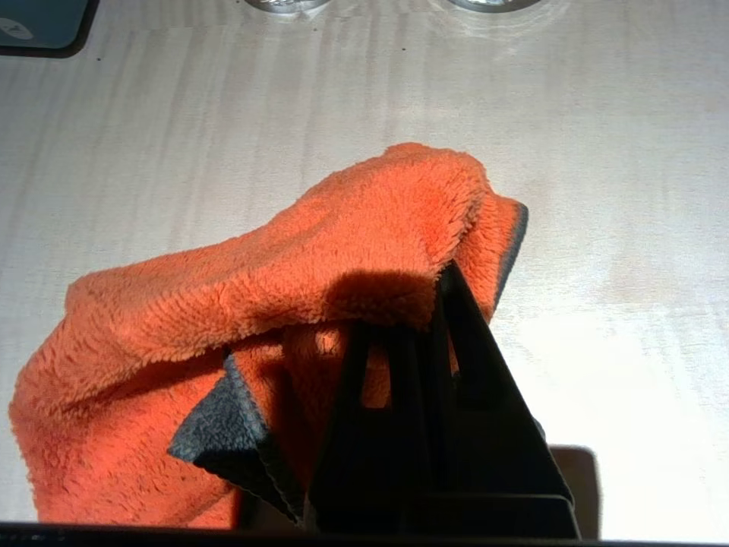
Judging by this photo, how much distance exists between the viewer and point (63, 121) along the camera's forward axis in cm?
21.1

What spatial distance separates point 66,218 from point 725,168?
0.842ft

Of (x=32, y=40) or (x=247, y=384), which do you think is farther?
(x=32, y=40)

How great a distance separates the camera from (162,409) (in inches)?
5.36

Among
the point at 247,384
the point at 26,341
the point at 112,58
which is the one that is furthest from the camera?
the point at 112,58

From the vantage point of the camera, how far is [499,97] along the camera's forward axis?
0.199 m

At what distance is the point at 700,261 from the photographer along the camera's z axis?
17.4 cm

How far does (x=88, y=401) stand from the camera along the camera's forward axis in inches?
5.07

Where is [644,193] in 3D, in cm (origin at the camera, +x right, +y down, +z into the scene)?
(10.5, -3.0, 18.3)

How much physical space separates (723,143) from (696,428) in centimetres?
10.8

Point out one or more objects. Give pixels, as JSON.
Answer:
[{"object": "cloth", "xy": [305, 259]}]

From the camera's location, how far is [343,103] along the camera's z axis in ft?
0.668

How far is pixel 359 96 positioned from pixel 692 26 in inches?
5.55

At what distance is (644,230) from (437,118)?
3.49 inches

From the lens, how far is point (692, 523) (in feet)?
0.494

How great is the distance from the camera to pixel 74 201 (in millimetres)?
199

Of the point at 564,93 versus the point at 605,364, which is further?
the point at 564,93

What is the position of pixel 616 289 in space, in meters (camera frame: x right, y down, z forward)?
(0.089, 0.006, 0.173)
